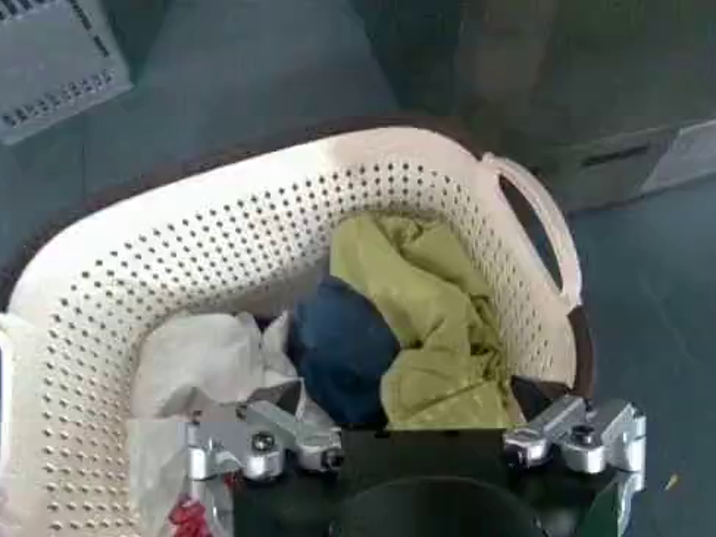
Pixel x=382, y=287 appears at a camera distance of 40.3 cm.
Comparing the laundry basket at x=94, y=277 and pixel x=27, y=228, the smaller distance from the camera belongs to the laundry basket at x=94, y=277.
Depth comparison of pixel x=252, y=133 and pixel x=381, y=272: the farther is pixel x=252, y=133.
Pixel x=393, y=267 lies at roughly 40.5 cm from the camera.
The camera is separated from pixel x=453, y=36 by 44.5 cm.
The depth of pixel x=444, y=246 is 42.0 cm.
The straight-line distance between the laundry basket at x=94, y=277 and pixel x=27, y=228 is 31.1 cm.
